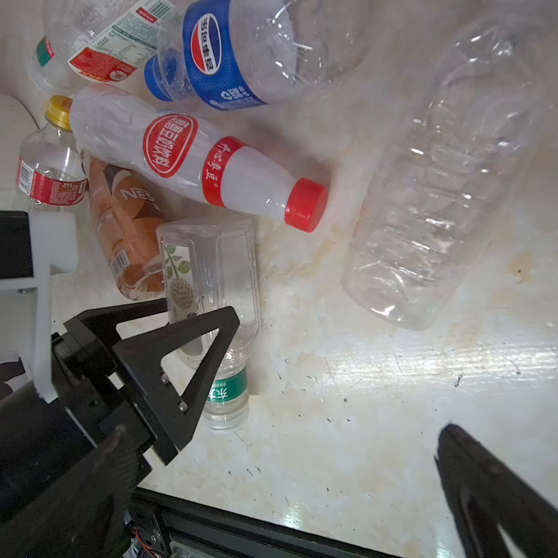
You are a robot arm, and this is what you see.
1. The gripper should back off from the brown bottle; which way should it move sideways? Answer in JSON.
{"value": "right"}
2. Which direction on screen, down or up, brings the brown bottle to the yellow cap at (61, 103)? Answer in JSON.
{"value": "up"}
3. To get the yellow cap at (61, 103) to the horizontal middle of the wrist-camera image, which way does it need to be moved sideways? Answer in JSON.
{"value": "right"}
